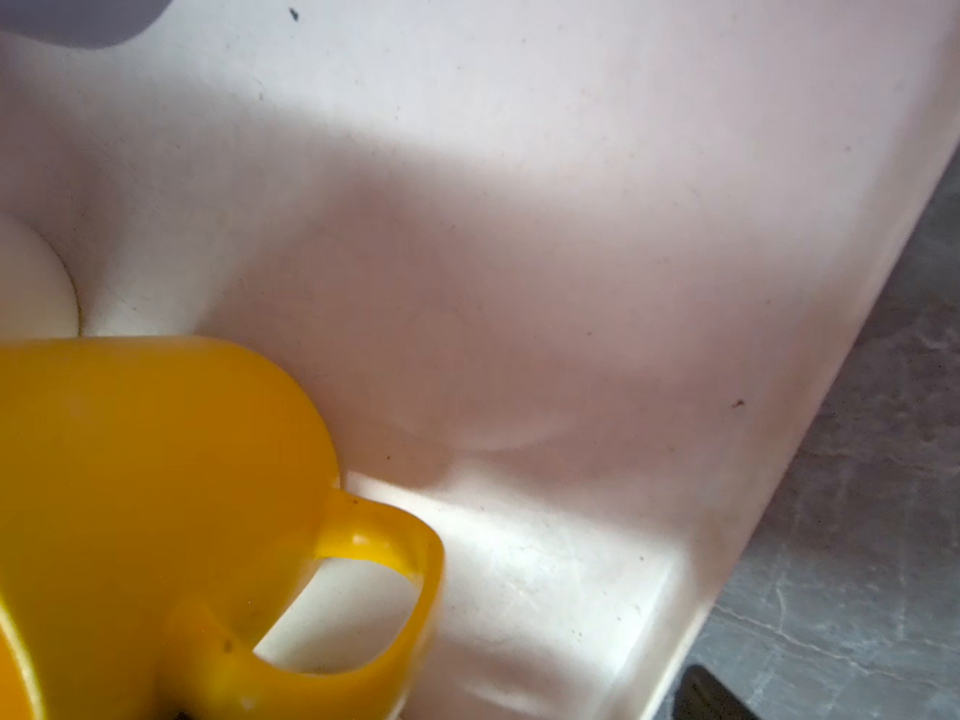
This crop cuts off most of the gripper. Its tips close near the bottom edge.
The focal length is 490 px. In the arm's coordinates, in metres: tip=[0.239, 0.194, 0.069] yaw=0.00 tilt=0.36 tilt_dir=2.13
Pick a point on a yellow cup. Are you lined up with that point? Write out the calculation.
Yellow cup: at (55, 520)
Where the gripper would land: (494, 573)
Offset right in the picture: about -0.048 m
Offset up in the picture: about 0.043 m
Picture right, in the arm's axes = (cos(yaw), sin(yaw)) = (cos(0.00), sin(0.00)) = (1.000, 0.000)
Picture up, in the arm's axes = (-sin(yaw), cos(yaw)) = (0.000, 1.000)
Move = offset right * picture right + offset up * picture up = -0.048 * (1.000, 0.000) + 0.043 * (0.000, 1.000) = (-0.048, 0.043) m
New position = tip + move = (0.239, 0.194) + (-0.048, 0.043) = (0.191, 0.237) m
Length of the move = sqrt((-0.048)^2 + 0.043^2) = 0.064 m
Lined up (within 0.02 m)? 0.064 >= 0.02, so no
